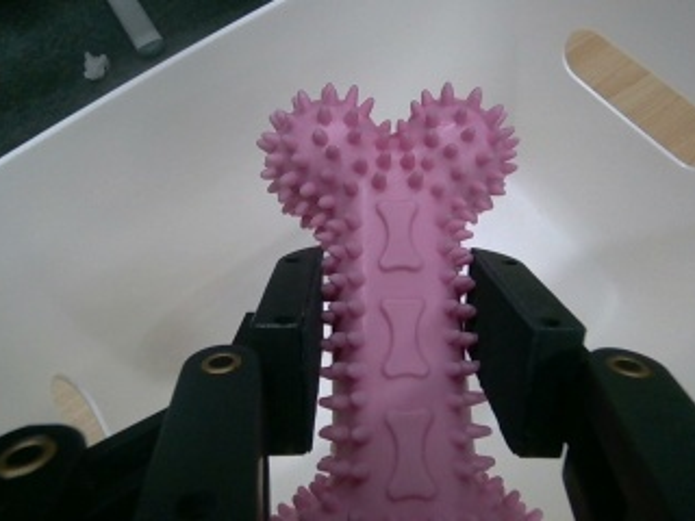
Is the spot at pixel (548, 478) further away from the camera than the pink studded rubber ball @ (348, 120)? I can't see the pink studded rubber ball here.
which is deeper the spot at pixel (31, 105) or the spot at pixel (426, 137) the spot at pixel (31, 105)
What is the distance between the camera and the spot at pixel (617, 298)? 26.1 cm
Find a pink bone. Give the pixel, then the depth in centimetres. (400, 315), 7.6 cm
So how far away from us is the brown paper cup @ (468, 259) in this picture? There isn't a brown paper cup in this view.
